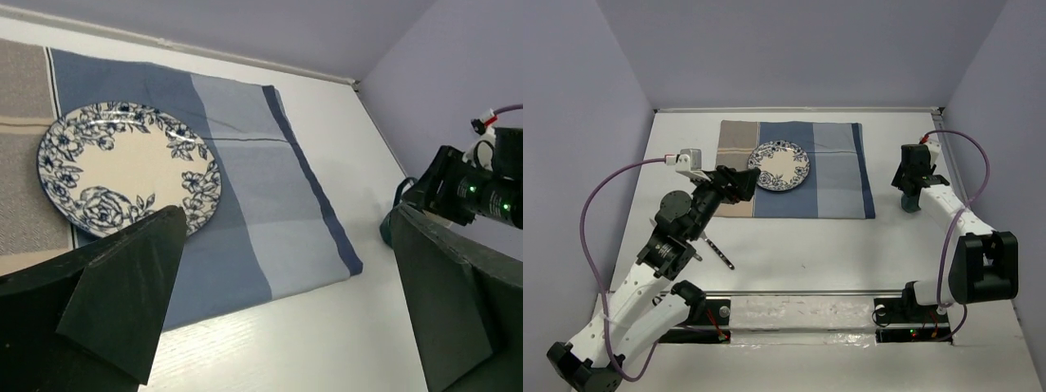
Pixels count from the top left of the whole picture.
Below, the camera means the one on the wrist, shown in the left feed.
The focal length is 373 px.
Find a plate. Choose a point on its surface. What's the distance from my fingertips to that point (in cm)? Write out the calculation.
Where the fingertips would meet: pixel (288, 209), depth ~ 14.9 cm
Plate: pixel (123, 164), depth ~ 46.3 cm
Forward = object depth - fingertip depth = 46.3 - 14.9 = 31.4 cm
Right of the fingertips ~ -21.8 cm
Down from the fingertips ~ -2.2 cm
Total distance = sqrt(forward**2 + right**2 + down**2) = sqrt(31.4**2 + (-21.8)**2 + (-2.2)**2) = 38.3 cm
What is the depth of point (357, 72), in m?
0.992
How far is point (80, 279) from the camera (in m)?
0.080
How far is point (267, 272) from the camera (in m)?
0.493
